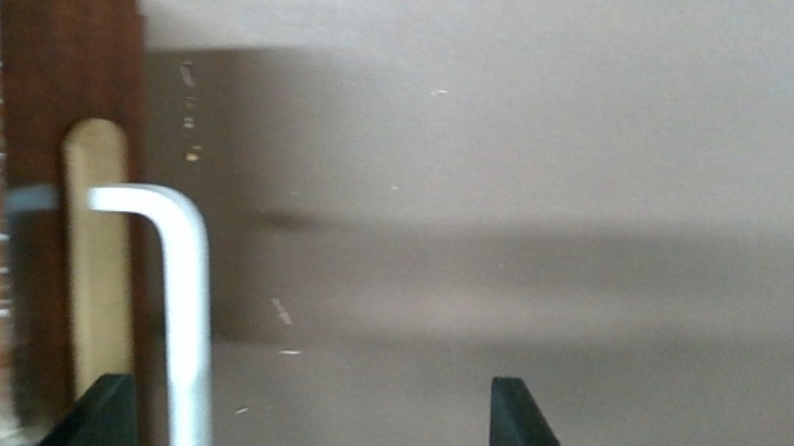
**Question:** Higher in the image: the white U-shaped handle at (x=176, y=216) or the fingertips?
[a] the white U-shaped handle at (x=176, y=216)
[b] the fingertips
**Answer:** a

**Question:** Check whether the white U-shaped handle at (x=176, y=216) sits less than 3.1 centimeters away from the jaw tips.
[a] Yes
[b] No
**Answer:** b

